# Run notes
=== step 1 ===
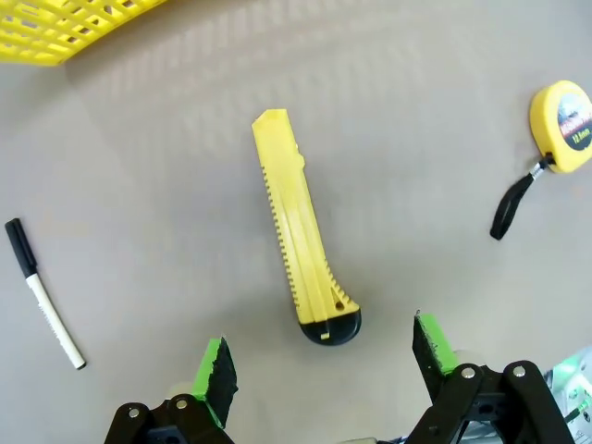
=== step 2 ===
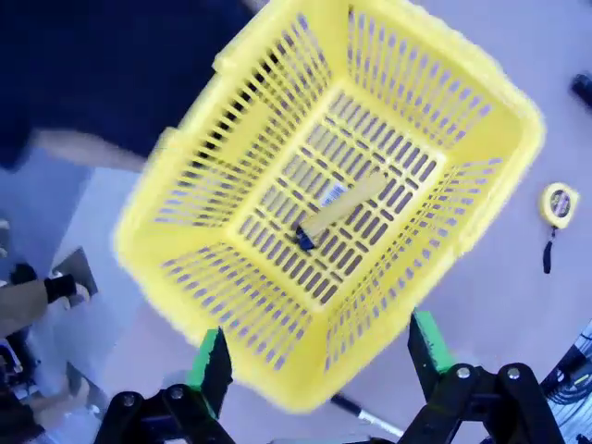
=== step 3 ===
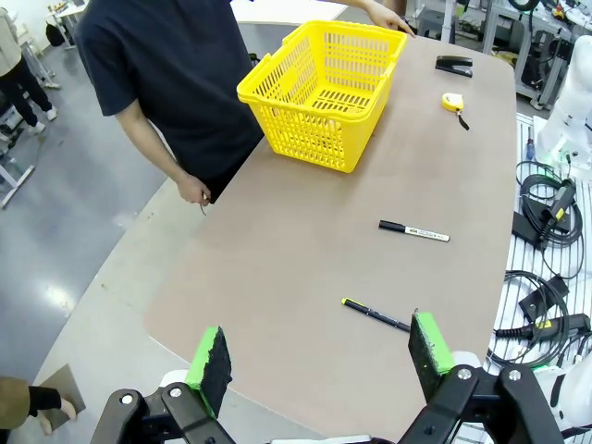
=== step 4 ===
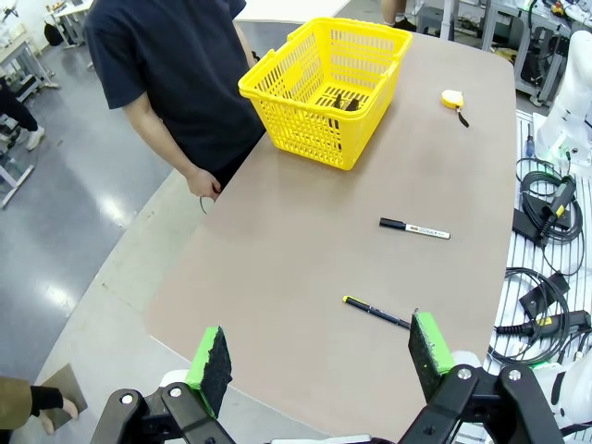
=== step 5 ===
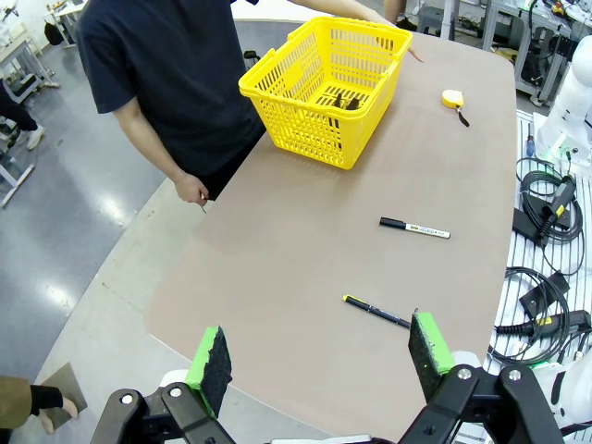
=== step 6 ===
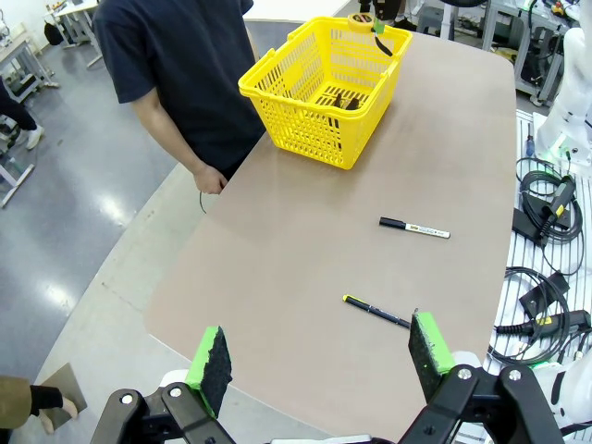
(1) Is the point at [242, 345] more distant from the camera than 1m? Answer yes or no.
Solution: No.
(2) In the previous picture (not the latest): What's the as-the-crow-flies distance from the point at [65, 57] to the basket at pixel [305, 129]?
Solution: About 5.139m.
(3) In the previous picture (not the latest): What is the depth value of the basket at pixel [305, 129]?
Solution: About 0.617m.
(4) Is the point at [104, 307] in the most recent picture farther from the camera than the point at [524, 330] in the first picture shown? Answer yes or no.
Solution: Yes.
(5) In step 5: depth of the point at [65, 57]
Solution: About 3.678m.
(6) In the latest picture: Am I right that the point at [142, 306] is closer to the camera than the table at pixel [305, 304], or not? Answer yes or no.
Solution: No.
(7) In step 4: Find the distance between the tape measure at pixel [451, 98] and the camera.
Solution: About 0.758m.
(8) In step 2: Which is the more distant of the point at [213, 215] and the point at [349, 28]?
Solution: The point at [213, 215].
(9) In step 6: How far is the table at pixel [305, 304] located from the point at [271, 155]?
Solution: About 0.351m.
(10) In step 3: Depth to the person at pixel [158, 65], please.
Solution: About 0.633m.
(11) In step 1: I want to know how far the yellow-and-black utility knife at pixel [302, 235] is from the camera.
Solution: About 0.189m.
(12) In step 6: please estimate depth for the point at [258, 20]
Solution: About 1.216m.
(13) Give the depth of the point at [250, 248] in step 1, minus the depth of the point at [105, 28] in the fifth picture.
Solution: -0.302m.
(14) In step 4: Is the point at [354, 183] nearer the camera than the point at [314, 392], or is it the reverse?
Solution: The point at [314, 392].
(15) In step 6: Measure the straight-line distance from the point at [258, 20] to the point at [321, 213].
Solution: About 1.028m.
